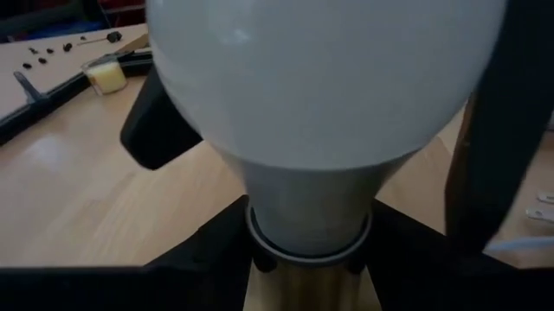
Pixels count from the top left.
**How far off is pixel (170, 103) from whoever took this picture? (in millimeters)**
71

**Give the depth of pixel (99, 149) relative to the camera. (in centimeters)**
28.8

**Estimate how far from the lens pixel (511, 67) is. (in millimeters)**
46

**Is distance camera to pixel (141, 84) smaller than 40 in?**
Yep.

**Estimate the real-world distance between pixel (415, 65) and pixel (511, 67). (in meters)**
0.018

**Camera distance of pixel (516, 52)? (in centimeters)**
4.6

